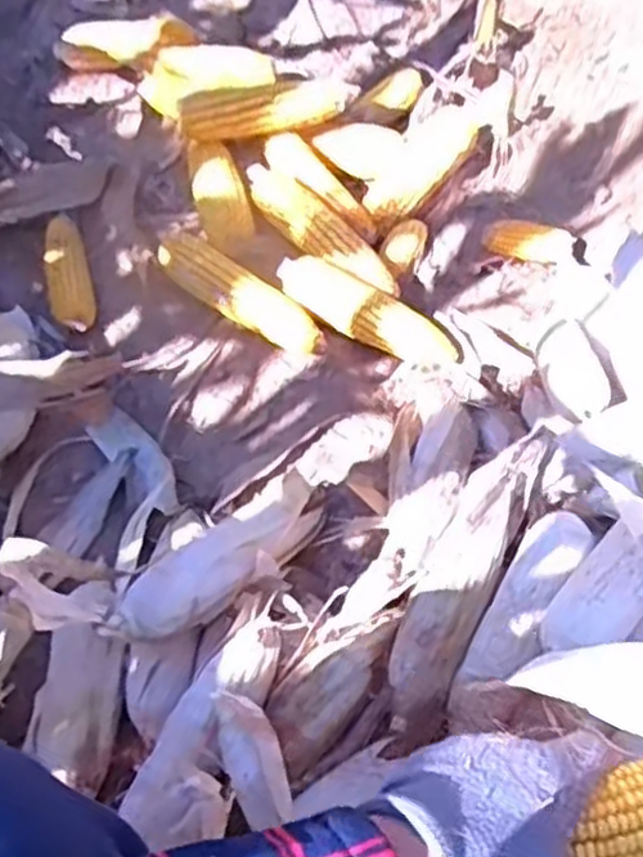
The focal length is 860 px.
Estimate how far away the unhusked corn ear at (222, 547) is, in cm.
71.6
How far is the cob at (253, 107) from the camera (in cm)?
91.5
